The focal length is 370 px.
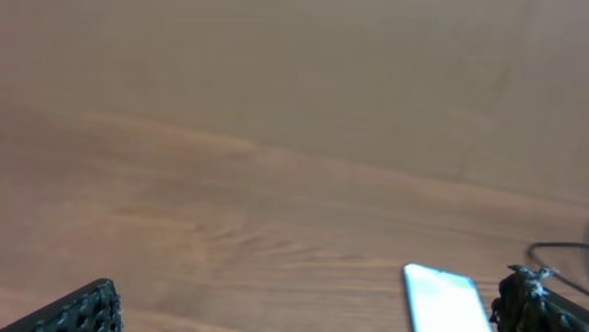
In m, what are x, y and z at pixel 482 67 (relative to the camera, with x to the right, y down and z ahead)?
(0.291, -0.152, 0.569)

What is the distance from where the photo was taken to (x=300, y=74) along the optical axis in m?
0.585

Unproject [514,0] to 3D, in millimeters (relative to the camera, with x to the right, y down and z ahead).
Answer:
(316, -238, 526)

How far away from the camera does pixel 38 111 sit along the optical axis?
22.42 inches

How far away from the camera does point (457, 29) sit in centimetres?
54.6

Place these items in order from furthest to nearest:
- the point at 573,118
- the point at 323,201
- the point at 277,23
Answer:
the point at 573,118, the point at 277,23, the point at 323,201

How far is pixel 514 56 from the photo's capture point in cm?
56.0

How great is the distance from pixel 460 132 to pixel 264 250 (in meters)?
0.411

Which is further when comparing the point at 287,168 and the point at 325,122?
the point at 325,122

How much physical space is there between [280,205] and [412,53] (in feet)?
1.026

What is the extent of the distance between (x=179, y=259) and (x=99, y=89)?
0.394 m

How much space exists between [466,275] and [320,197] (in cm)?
20.0

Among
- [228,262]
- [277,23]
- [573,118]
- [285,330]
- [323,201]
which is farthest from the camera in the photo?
[573,118]

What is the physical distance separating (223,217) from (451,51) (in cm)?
41.8

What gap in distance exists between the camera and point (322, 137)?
0.629 m

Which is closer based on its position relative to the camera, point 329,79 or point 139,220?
point 139,220

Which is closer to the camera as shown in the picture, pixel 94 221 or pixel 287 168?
pixel 94 221

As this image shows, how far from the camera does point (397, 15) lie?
541 mm

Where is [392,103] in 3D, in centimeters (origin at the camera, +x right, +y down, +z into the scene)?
(15.8, -10.1, 59.9)

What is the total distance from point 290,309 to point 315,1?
423mm

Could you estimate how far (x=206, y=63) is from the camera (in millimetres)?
583

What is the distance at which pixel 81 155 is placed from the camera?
1.581 ft

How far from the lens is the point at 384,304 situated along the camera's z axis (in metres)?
0.353
